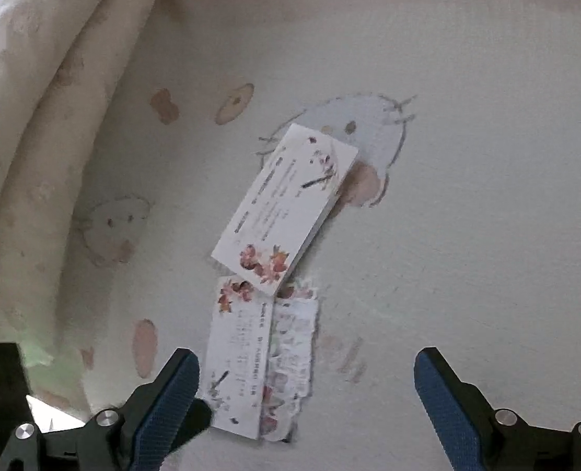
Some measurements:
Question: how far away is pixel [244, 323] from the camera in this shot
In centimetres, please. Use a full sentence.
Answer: The distance between the camera and pixel [244, 323] comes out to 21.3 cm.

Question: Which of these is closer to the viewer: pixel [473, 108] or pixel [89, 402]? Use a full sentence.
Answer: Of pixel [89, 402] and pixel [473, 108], the one nearer the lens is pixel [473, 108].

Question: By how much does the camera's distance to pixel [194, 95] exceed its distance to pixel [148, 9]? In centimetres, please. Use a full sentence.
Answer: Subtracting the depth of pixel [148, 9] from that of pixel [194, 95] gives 9.1 cm.

